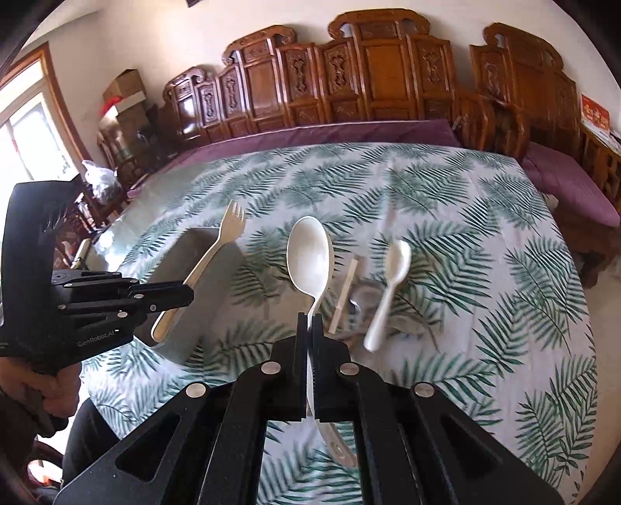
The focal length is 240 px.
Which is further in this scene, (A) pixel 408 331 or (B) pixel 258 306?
(B) pixel 258 306

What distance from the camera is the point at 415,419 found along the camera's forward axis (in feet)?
0.18

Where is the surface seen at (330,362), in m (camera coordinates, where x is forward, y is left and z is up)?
(0.085, -0.008, -0.038)

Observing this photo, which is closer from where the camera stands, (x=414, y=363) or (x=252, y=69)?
(x=414, y=363)

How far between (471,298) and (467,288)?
1.5 cm

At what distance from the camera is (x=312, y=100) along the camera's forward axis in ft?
3.54

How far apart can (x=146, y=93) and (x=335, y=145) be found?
206.4cm

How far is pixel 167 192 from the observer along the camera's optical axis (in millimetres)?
712

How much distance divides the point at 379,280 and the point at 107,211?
195.7cm

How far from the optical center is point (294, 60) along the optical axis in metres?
0.96

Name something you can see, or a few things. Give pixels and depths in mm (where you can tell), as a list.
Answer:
- clear tray (202,288)
- small white spoon (388,288): 272 mm
- large white spoon (311,256)
- fork (217,244)

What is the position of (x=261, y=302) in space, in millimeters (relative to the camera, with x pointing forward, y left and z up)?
(312, 64, -53)

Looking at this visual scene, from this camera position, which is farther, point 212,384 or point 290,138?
point 290,138

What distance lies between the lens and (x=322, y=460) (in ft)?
0.55

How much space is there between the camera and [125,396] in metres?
0.24

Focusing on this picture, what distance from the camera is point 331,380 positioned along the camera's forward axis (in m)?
0.08

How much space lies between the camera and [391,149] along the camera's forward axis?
1.721 feet

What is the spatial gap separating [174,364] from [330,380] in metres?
0.29
